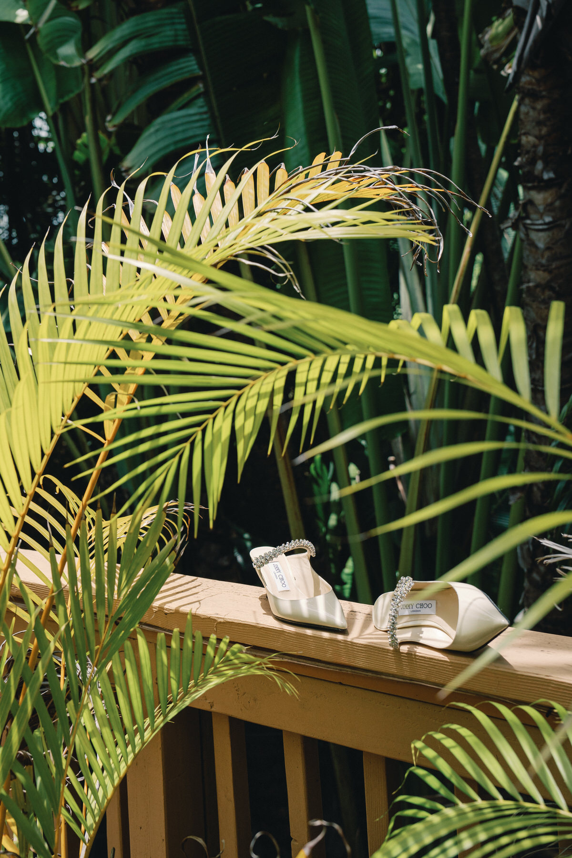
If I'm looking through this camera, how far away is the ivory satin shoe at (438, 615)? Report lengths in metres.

1.40 metres

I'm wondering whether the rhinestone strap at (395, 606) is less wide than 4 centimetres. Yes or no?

yes

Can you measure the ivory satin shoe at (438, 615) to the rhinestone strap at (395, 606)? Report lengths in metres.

0.11 metres

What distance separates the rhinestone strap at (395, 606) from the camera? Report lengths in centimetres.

133 centimetres

